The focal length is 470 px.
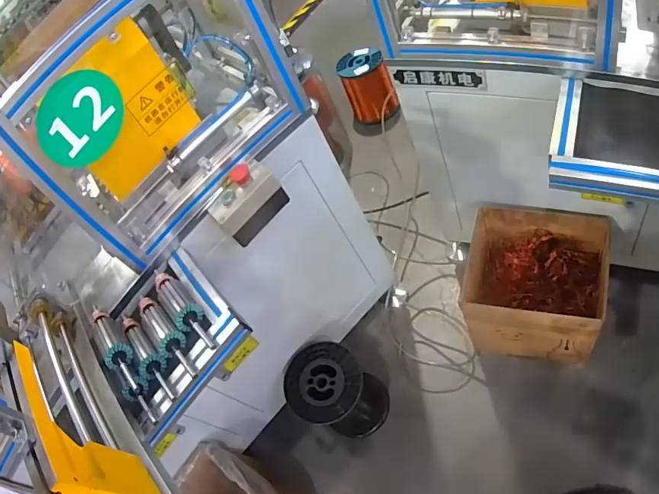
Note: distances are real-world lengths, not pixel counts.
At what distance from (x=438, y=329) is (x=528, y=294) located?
0.410 meters

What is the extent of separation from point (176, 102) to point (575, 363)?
1.274 m

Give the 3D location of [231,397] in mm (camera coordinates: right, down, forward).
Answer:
(-285, 398, 1213)

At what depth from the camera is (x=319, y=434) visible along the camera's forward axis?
1450 millimetres

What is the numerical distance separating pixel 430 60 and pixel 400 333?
0.934 meters

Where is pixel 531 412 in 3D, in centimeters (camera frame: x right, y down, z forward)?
(56.8, 49.0, 120.8)

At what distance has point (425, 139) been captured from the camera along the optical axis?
3.788 feet

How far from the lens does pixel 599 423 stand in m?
1.131

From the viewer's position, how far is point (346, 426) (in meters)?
1.405

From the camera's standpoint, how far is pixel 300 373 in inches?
50.56

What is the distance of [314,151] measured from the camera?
40.19 inches

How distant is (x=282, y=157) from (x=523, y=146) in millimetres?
543

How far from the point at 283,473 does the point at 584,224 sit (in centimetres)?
122.4

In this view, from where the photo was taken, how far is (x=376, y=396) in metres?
1.456

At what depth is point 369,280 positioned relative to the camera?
56.64 inches

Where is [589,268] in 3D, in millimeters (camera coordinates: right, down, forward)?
(726, 60, 1172)

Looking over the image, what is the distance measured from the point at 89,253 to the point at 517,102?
1.124 meters

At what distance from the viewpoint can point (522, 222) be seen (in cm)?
120.1
